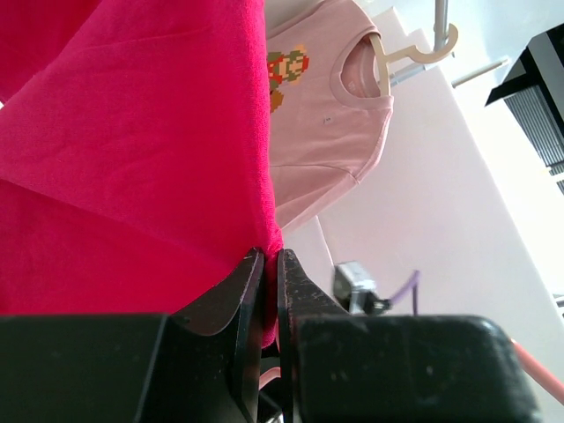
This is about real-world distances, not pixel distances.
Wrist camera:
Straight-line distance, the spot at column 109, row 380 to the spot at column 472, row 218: 77.8 cm.
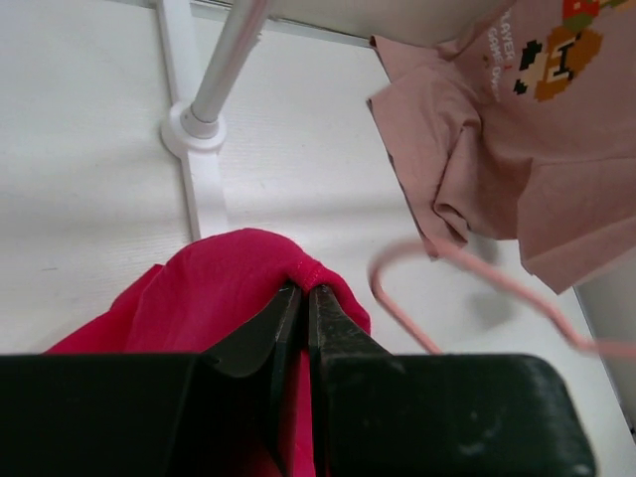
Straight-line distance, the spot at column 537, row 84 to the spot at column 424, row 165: 18.8 cm.
